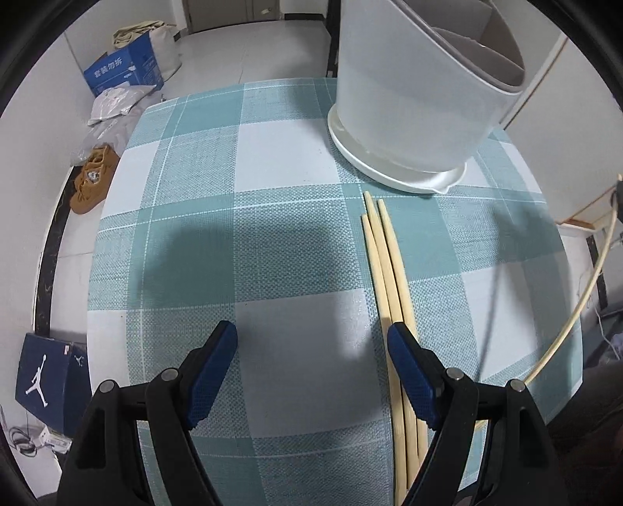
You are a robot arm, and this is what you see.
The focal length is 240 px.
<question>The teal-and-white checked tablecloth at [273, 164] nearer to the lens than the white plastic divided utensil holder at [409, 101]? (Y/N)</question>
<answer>N</answer>
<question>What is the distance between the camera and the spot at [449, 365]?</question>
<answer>Around 117 millimetres</answer>
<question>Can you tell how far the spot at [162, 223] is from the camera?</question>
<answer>Around 134 millimetres</answer>
